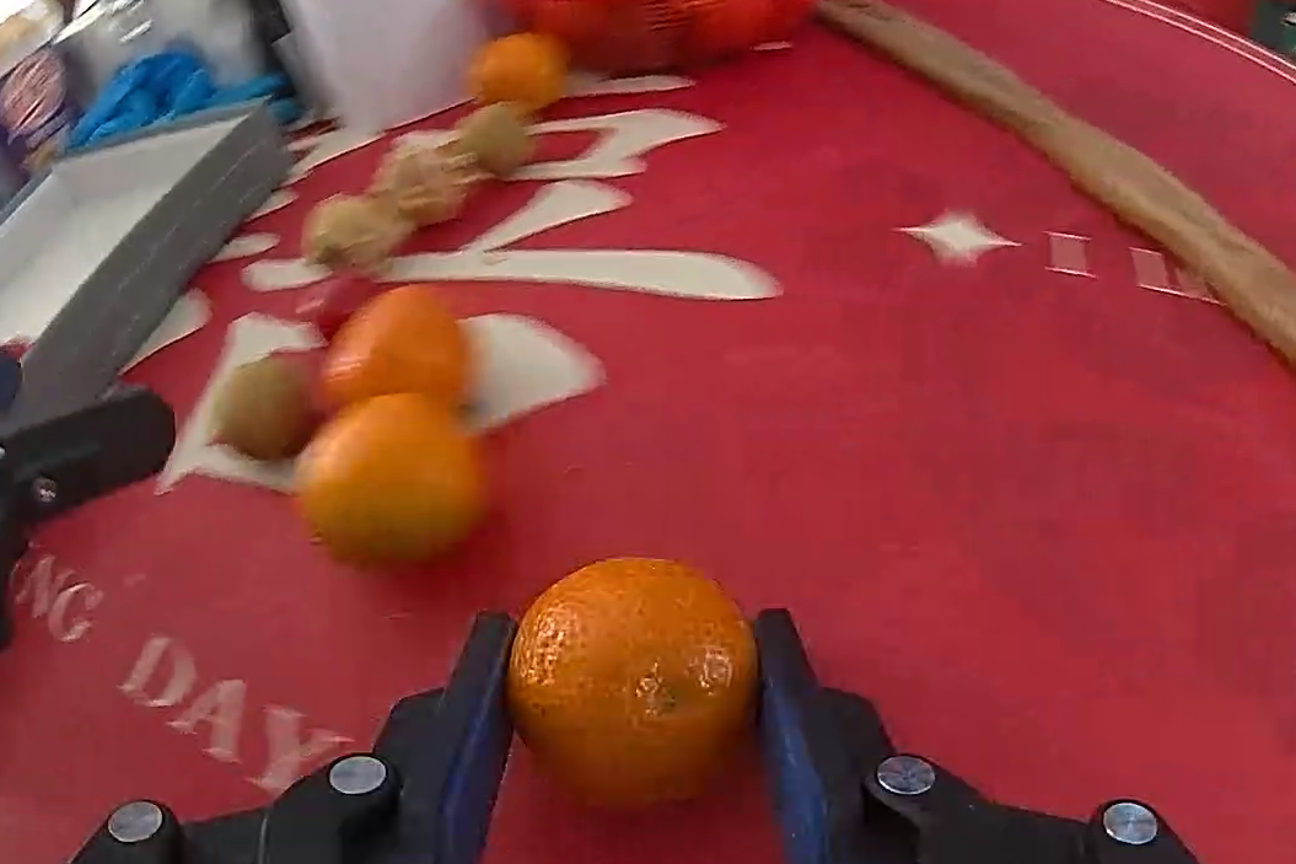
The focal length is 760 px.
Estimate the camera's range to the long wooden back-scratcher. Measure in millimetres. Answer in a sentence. As far as I can tell, the long wooden back-scratcher is 148 mm from the camera.
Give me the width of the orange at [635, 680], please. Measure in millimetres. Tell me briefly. The orange at [635, 680] is approximately 35 mm in width.
